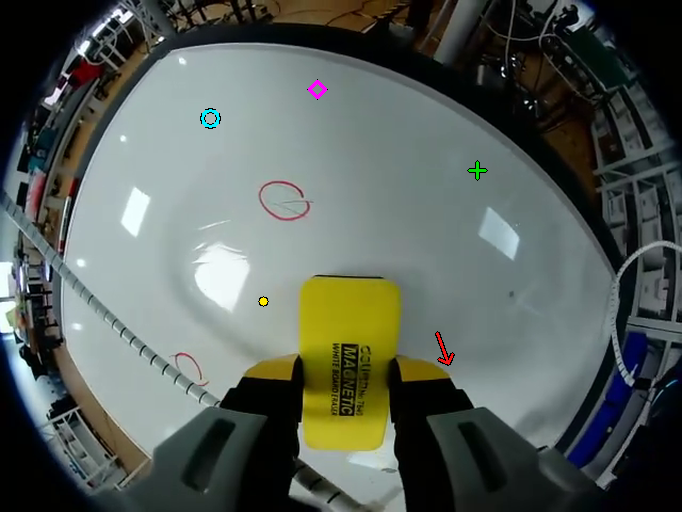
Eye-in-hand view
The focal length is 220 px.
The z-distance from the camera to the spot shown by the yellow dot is 14 centimetres.
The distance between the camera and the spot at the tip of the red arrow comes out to 14 centimetres.
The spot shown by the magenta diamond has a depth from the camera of 15 centimetres.
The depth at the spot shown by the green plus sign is 15 centimetres.
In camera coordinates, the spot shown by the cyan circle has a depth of 15 centimetres.
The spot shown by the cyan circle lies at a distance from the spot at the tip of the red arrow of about 29 centimetres.
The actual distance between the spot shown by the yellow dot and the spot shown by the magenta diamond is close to 18 centimetres.
